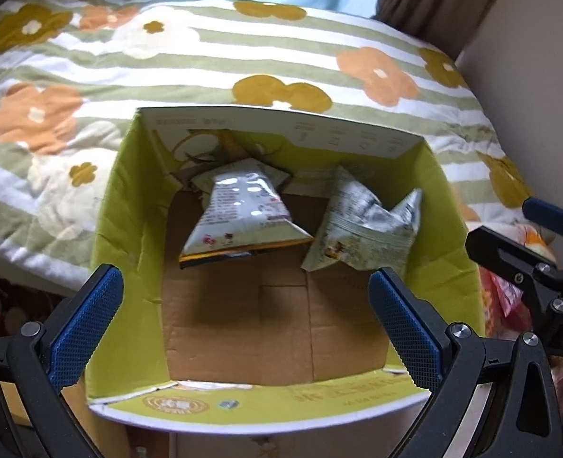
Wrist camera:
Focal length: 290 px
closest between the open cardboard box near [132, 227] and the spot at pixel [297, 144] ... The open cardboard box near [132, 227]
